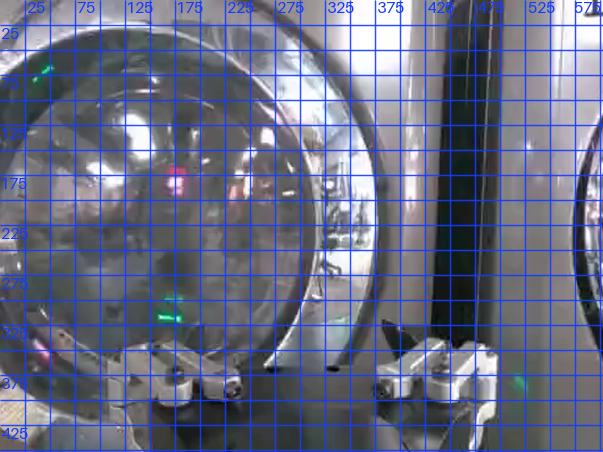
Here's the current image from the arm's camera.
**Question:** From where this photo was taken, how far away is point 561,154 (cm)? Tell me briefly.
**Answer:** The camera is 44.6 cm from point 561,154.

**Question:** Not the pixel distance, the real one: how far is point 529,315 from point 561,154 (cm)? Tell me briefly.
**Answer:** I get 17.4 cm.

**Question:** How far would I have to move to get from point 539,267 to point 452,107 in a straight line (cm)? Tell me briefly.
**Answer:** Roughly 21.0 cm.

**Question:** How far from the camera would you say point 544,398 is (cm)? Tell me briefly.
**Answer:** 43.4 cm, roughly.

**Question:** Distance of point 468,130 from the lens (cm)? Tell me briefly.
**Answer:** Depth: 49.6 cm.

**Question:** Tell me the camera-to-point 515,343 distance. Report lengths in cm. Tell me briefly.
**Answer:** It's roughly 44.6 cm from the lens.

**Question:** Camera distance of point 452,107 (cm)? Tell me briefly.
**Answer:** It's roughly 50.8 cm from the lens.

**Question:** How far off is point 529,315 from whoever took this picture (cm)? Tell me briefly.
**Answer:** Maybe 44.3 cm.

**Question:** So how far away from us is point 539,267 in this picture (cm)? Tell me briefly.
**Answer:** 44.3 cm from the camera.

